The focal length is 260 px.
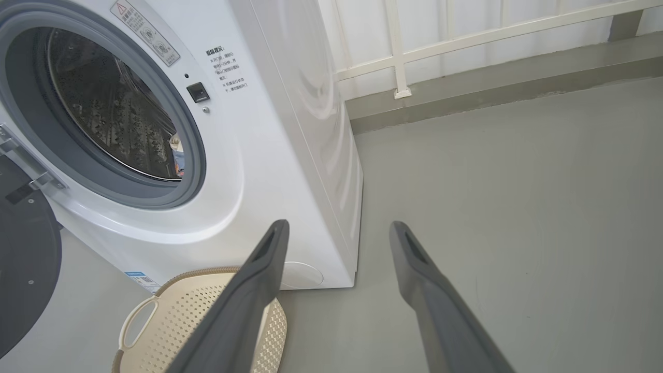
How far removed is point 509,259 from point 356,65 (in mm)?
841

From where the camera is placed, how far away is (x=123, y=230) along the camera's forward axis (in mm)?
497

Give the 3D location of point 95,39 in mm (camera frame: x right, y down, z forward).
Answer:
(-271, -168, 278)

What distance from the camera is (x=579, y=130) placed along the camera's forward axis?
66.0 centimetres

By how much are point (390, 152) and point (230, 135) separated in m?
0.641

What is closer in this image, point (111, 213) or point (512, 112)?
point (111, 213)

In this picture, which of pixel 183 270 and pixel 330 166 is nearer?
pixel 330 166

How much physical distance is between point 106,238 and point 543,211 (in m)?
0.908

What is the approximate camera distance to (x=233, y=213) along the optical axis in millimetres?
412

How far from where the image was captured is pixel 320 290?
1.761ft

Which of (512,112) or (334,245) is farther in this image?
(512,112)

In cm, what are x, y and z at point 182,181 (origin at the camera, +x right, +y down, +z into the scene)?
(-23.7, -0.6, 40.2)

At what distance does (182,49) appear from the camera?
10.90 inches

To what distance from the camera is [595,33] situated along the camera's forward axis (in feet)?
2.852

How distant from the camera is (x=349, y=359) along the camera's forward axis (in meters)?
0.414

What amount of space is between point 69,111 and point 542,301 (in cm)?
86.7

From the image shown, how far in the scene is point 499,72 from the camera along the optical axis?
92.4 centimetres

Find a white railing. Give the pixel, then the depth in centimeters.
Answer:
(465, 41), 90.7 centimeters
